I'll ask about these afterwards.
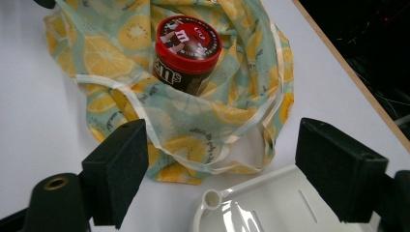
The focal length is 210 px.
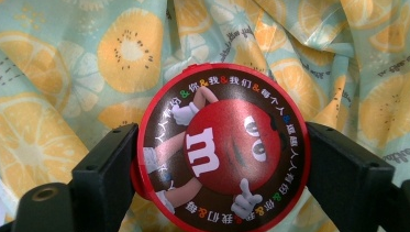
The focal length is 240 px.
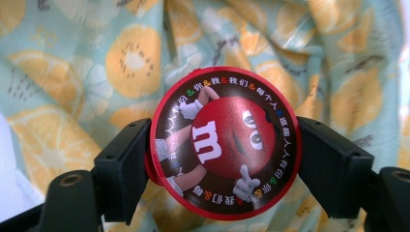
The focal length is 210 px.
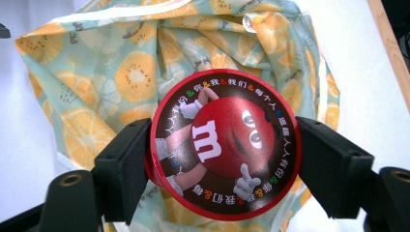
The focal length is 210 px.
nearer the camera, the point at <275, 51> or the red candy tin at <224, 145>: The red candy tin at <224, 145>
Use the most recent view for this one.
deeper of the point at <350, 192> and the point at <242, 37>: The point at <242, 37>
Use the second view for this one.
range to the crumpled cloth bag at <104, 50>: 14.0 cm
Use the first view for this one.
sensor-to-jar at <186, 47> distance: 19.1 cm
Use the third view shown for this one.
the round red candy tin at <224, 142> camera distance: 8.7 cm
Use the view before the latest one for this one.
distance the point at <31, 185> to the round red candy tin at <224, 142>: 10.2 cm
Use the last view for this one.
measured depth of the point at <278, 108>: 9.2 cm
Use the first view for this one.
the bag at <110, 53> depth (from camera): 19.5 cm
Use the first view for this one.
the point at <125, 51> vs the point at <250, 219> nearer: The point at <250, 219>
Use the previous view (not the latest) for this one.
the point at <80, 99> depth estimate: 13.8 cm
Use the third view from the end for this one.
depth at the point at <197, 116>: 8.5 cm
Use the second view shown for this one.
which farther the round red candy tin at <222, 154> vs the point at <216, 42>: The point at <216, 42>
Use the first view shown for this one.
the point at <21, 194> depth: 16.7 cm
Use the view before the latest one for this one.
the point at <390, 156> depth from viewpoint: 11.8 cm
